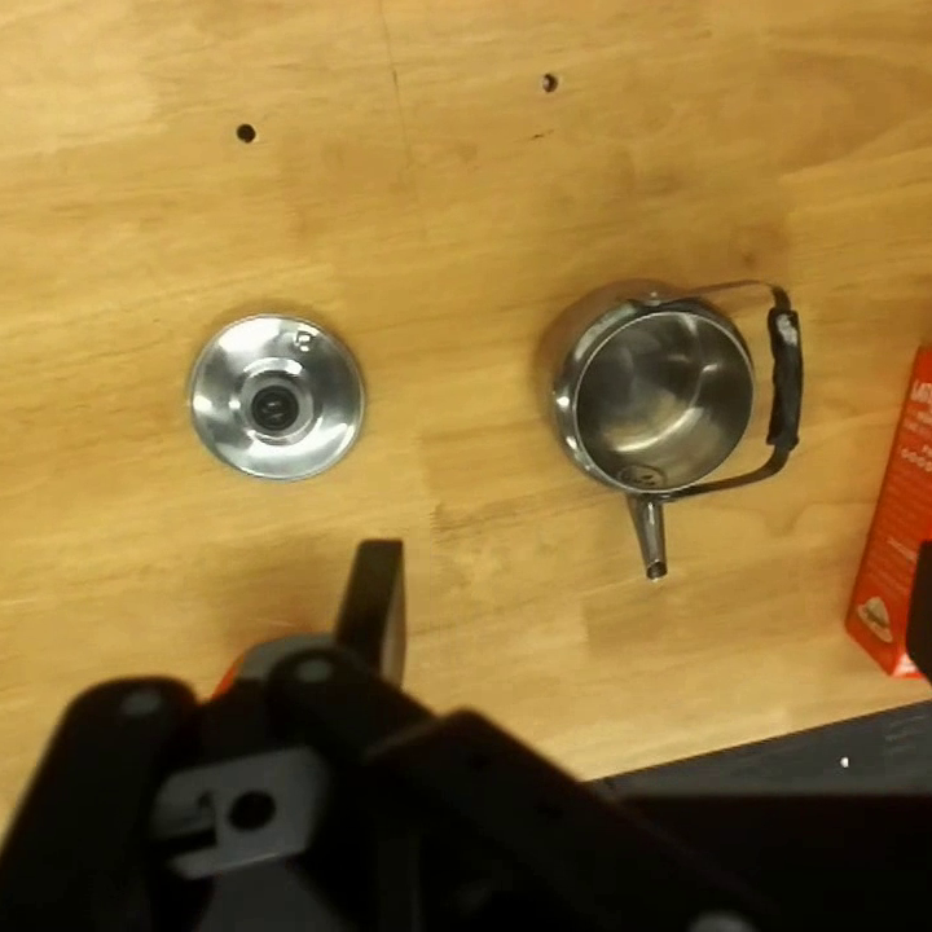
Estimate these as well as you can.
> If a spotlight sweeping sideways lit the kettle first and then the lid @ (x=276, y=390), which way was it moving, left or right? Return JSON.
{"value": "left"}
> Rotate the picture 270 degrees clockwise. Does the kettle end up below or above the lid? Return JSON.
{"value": "above"}
